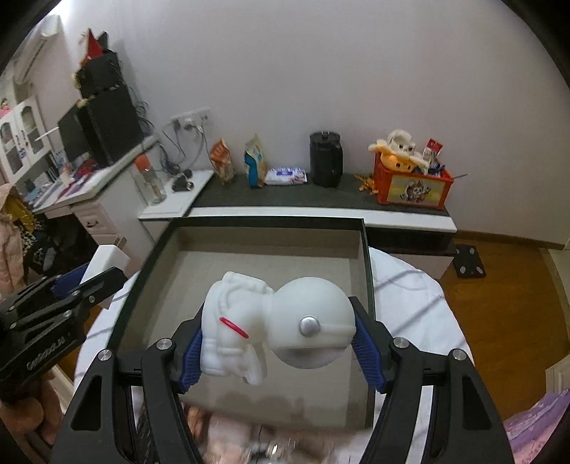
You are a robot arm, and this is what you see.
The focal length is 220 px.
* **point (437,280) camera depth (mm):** 962
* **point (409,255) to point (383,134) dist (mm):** 549
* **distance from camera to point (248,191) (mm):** 984
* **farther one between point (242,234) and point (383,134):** point (383,134)
